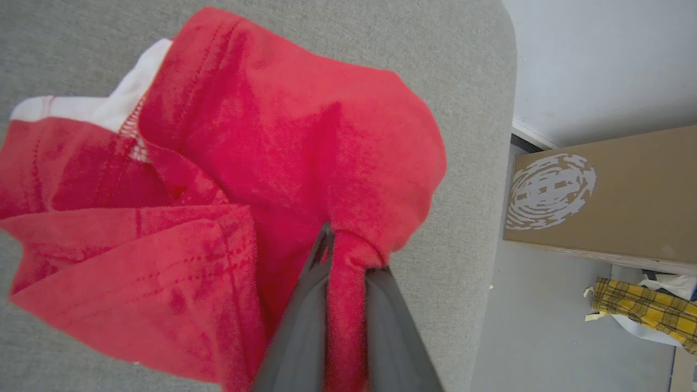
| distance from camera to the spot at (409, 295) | 201 millimetres |
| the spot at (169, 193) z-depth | 102 millimetres |
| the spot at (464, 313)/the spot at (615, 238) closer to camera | The spot at (464, 313) |
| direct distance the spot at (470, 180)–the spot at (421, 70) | 99 millimetres |
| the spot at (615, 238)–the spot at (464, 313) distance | 493 millimetres |
